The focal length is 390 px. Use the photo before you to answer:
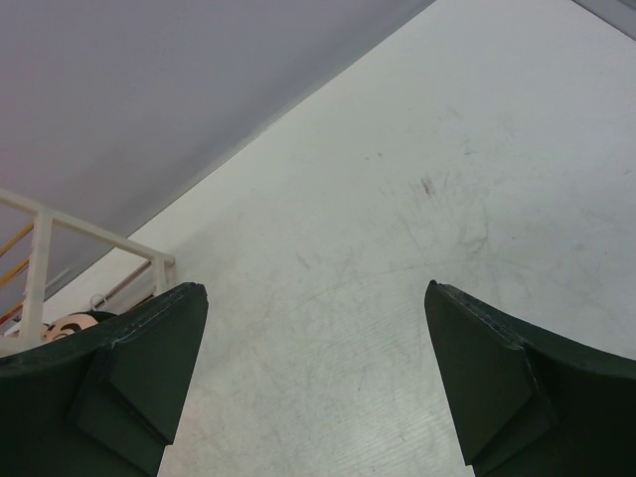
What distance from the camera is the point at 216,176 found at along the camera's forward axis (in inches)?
24.74

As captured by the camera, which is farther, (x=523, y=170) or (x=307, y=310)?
(x=307, y=310)

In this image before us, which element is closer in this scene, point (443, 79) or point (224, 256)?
point (443, 79)

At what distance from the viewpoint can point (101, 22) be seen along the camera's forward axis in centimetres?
45.8

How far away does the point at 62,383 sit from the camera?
0.07 metres

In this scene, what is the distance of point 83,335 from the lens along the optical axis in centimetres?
9.3

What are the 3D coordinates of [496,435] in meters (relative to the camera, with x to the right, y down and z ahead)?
(0.043, 0.047, 0.092)

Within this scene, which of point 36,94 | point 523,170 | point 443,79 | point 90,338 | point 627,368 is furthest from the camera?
point 36,94

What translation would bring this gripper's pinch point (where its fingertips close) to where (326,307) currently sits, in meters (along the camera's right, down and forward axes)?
(0.014, 0.059, 0.281)

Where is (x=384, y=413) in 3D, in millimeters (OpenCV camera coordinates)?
(62, 162, 356)

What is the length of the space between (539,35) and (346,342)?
0.39m

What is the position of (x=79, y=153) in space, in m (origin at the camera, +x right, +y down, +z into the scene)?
(-0.353, -0.125, 0.580)

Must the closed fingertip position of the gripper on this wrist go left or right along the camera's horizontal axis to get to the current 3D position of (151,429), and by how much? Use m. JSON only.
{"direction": "left", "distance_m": 0.042}

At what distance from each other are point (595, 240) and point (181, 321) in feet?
1.10

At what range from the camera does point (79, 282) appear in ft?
2.36

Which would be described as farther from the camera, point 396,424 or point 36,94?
point 36,94

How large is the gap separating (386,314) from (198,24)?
16.70 inches

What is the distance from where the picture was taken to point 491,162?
394mm

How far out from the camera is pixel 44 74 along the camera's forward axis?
482 mm

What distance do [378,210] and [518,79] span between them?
0.668 ft

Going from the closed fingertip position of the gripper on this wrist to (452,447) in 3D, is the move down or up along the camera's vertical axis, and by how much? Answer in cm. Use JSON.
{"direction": "down", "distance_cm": 15.4}

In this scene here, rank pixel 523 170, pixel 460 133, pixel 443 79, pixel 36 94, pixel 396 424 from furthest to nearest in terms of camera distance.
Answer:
1. pixel 36 94
2. pixel 443 79
3. pixel 460 133
4. pixel 523 170
5. pixel 396 424

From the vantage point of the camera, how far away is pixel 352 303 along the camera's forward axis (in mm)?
416

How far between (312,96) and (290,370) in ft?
1.26

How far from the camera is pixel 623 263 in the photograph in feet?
1.00

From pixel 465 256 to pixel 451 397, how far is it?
270 millimetres

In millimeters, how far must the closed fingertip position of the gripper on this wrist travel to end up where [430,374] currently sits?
248
